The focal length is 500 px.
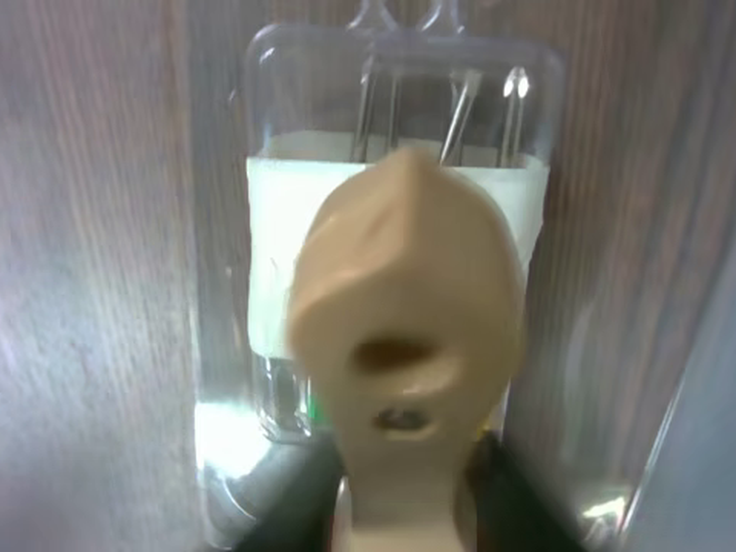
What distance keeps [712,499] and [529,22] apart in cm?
17.7

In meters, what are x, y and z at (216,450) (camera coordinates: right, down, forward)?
(-0.056, 0.065, 0.189)

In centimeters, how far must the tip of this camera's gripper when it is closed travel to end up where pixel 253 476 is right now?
11.6

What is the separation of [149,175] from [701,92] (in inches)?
6.31

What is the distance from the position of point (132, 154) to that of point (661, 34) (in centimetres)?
15.3

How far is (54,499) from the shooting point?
0.675 feet

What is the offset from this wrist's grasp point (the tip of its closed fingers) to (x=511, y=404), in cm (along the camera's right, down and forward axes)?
(4.4, 1.0, 7.4)

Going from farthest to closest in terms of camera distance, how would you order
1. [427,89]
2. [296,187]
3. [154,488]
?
1. [154,488]
2. [427,89]
3. [296,187]

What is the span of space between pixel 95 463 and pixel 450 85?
18.9cm

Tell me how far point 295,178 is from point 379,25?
0.180 ft

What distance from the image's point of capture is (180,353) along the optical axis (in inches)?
6.91

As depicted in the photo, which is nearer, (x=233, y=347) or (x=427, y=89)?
(x=427, y=89)

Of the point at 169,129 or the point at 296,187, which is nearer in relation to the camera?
the point at 296,187

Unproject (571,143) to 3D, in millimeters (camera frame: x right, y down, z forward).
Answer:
(58, -38, 138)

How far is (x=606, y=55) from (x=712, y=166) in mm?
45

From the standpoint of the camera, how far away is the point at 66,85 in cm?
14.8

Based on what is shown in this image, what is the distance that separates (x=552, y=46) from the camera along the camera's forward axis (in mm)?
130

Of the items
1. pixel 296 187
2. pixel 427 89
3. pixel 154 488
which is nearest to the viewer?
pixel 296 187

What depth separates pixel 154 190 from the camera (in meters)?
0.156

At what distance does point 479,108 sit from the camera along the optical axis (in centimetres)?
13.7

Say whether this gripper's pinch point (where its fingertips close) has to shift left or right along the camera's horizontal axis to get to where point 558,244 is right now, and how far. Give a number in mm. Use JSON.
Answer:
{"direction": "right", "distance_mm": 52}

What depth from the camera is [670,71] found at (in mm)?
128

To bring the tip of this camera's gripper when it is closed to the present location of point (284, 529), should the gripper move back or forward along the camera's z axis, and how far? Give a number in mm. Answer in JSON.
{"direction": "back", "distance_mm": 33}

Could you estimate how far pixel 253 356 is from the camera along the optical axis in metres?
0.173

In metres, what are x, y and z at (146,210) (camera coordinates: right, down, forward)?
(-0.068, -0.020, 0.159)

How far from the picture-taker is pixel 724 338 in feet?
0.500
